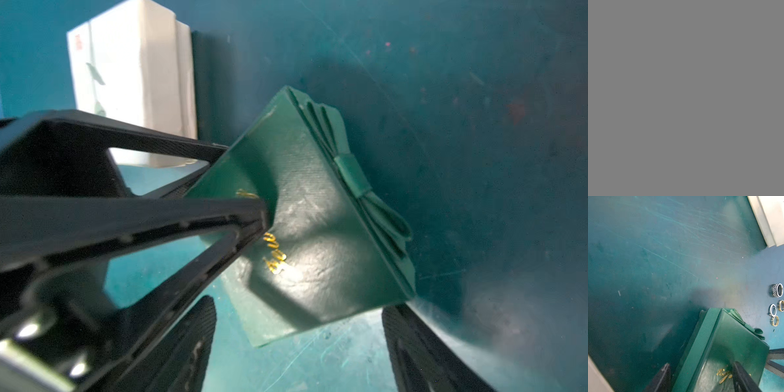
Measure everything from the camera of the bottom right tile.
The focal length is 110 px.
[INFO] the dark green box at (725, 340) z distance from camera (m): 0.09
[INFO] real distance pixel (654, 298) to pixel (599, 325) (m): 0.04
[INFO] pixel (654, 298) camera distance (m): 0.10
[INFO] distance camera to pixel (638, 300) (m): 0.09
